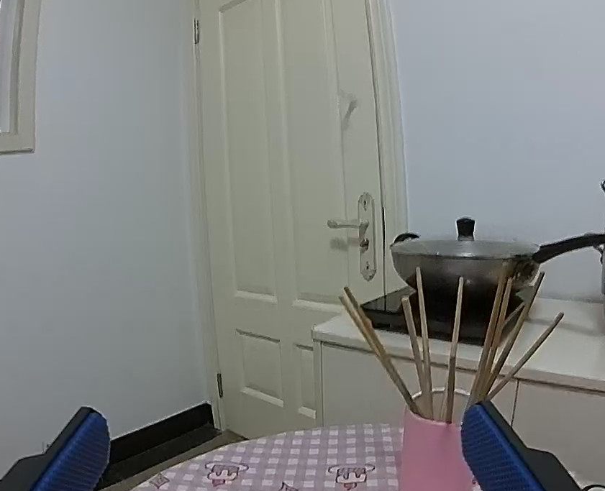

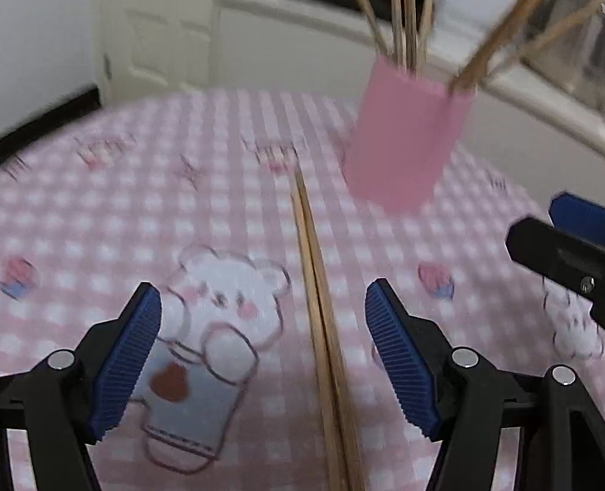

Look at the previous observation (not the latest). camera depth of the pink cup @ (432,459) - 37.7 cm
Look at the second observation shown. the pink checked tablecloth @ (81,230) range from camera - 21.4 cm
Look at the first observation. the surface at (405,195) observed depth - 121.8 cm
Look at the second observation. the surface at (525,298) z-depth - 24.8 cm
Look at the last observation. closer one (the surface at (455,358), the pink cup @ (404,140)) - The surface at (455,358)
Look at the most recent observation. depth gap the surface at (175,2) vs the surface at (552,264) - 91.7 cm
